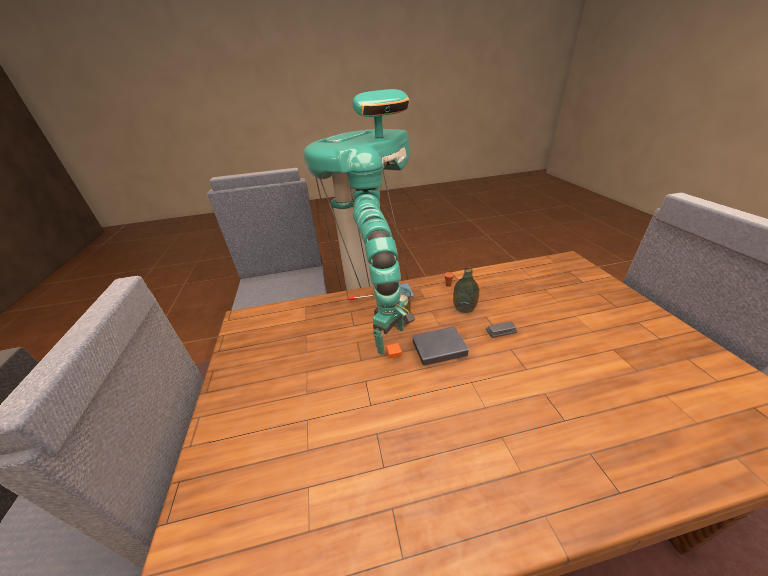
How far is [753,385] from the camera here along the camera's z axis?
89.1cm

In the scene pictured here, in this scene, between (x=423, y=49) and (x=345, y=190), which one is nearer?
(x=345, y=190)

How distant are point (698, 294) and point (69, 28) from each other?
5.657m

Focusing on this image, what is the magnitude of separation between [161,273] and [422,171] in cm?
377.3

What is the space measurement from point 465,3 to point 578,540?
5234mm

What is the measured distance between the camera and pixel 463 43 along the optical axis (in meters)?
4.110

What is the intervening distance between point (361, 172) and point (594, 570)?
1767 millimetres

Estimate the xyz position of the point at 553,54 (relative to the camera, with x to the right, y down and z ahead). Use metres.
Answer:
(2.397, -3.302, 4.410)

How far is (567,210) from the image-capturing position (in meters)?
3.882

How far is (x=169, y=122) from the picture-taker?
3908 mm

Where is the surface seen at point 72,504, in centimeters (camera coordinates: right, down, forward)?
(-60.7, 42.2, 60.8)

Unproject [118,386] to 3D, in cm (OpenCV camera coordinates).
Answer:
(-63.3, 23.5, 74.4)

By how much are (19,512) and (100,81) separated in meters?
4.529

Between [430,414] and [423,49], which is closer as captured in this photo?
[430,414]

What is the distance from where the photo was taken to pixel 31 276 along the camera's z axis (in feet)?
10.239

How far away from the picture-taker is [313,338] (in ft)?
3.817

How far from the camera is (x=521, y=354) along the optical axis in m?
1.038

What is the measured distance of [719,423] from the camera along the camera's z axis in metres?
0.808

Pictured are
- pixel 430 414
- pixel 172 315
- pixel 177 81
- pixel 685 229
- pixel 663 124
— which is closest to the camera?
pixel 430 414

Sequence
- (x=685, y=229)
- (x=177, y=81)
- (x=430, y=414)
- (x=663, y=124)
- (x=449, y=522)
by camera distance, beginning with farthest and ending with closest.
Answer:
(x=177, y=81), (x=663, y=124), (x=685, y=229), (x=430, y=414), (x=449, y=522)

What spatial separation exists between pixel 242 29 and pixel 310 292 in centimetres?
364.7

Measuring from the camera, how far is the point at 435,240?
3438 mm

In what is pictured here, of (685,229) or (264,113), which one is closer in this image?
(685,229)
